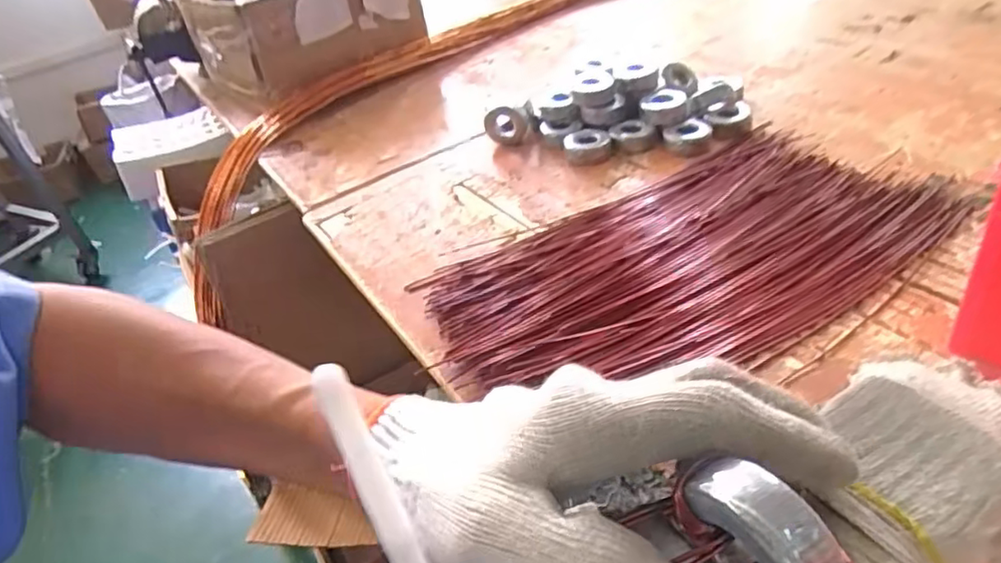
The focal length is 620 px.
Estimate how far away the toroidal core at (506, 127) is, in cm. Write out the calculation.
Endpoints: (483, 125), (528, 125)
Real size: about 5.4 cm
Size in pixels = 528 - 483 = 45 px
Depth = focal length * real size / size in pixels = 620 * 5.4 / 45 = 74.4 cm
